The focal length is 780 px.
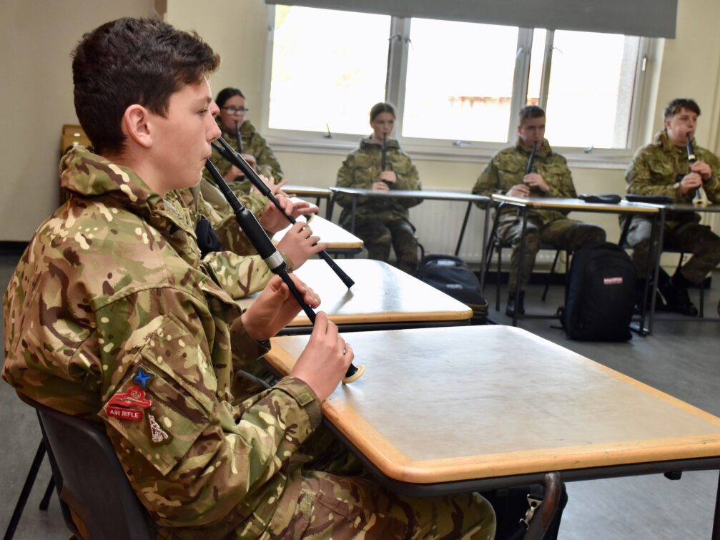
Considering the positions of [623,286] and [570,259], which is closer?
[623,286]

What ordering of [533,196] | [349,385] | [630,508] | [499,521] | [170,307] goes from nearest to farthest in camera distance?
1. [170,307]
2. [349,385]
3. [499,521]
4. [630,508]
5. [533,196]

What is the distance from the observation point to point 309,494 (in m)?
0.99

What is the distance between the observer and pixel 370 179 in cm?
507

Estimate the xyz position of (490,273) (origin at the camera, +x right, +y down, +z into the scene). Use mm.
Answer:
(971, 27, 5789)

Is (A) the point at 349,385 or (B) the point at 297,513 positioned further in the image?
(A) the point at 349,385

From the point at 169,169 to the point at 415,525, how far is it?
55cm

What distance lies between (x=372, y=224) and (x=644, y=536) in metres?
3.21

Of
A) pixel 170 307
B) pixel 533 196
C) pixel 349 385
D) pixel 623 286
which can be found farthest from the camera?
pixel 533 196

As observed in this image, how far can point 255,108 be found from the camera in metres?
5.31

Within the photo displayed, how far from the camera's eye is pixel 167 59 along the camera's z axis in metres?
0.92

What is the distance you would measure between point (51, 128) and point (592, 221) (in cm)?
397

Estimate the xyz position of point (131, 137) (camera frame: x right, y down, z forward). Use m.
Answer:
(-0.27, -0.16, 0.92)

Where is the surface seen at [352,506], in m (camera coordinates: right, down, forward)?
(-0.01, 0.30, 1.00)

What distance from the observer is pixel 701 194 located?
4995mm

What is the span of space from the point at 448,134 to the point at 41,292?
512cm

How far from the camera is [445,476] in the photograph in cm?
86

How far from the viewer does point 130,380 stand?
79 centimetres

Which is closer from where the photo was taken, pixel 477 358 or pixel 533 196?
pixel 477 358

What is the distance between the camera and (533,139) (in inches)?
203

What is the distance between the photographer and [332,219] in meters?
5.49

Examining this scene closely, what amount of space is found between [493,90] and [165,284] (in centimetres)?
520

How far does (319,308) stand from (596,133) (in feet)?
15.9
